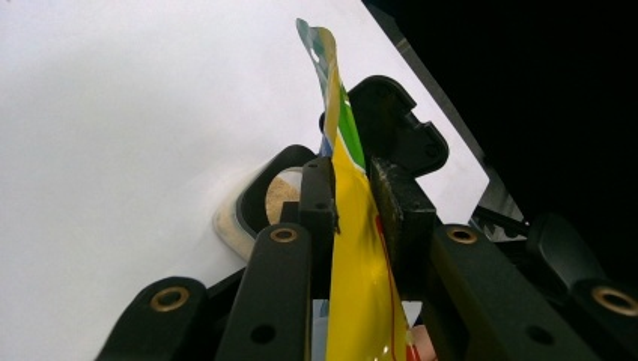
Is the point at (261, 327) nearer the camera than the point at (367, 309) is? Answer yes or no. yes
Estimate how far from the lens the container at (259, 202) is. Answer in mm. about 213 millimetres
Tell me the distance from the camera to the point at (74, 214). Answer in mm. about 226 millimetres
Distance from the container at (259, 202) to the point at (74, 214)? Answer in mm. about 133 millimetres
